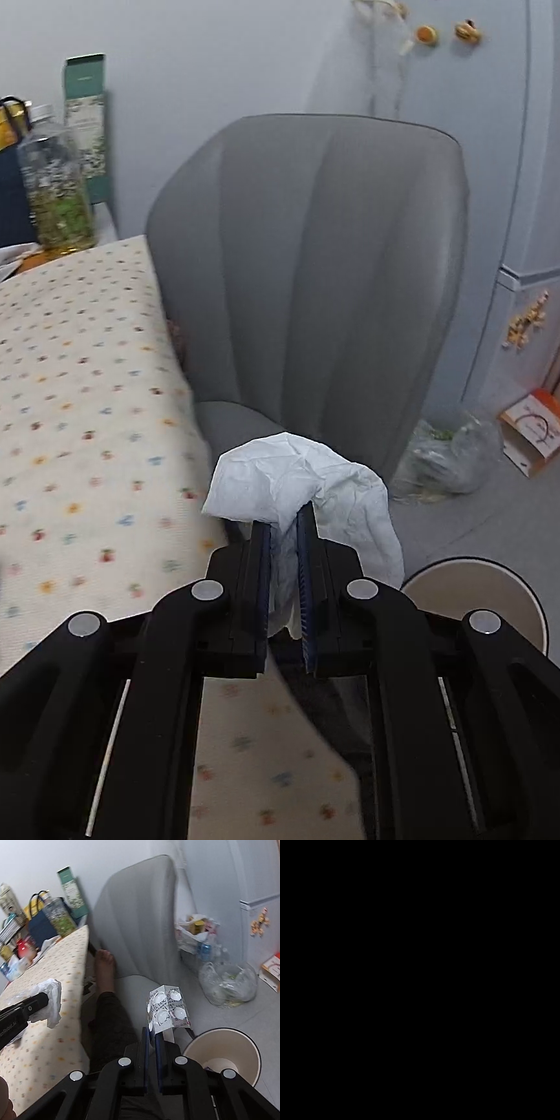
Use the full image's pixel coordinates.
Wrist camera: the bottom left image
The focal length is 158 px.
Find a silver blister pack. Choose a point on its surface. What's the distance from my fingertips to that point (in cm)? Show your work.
Where the fingertips would meet: at (150, 1033), depth ≈ 12.9 cm
Silver blister pack: at (166, 1007), depth ≈ 11.7 cm
Forward = object depth − fingertip depth = 11.7 − 12.9 = -1.2 cm
Right of the fingertips ≈ 1.2 cm
Down from the fingertips ≈ -2.4 cm
Straight-line distance = √(forward² + right² + down²) = √((-1.2)² + 1.2² + (-2.4)²) = 2.9 cm
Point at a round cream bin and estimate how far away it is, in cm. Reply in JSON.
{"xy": [223, 1058], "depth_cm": 56.1}
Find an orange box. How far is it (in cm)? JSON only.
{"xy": [279, 971], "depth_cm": 78.8}
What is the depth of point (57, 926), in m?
0.552
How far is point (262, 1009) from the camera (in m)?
0.789
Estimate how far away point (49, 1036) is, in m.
0.207
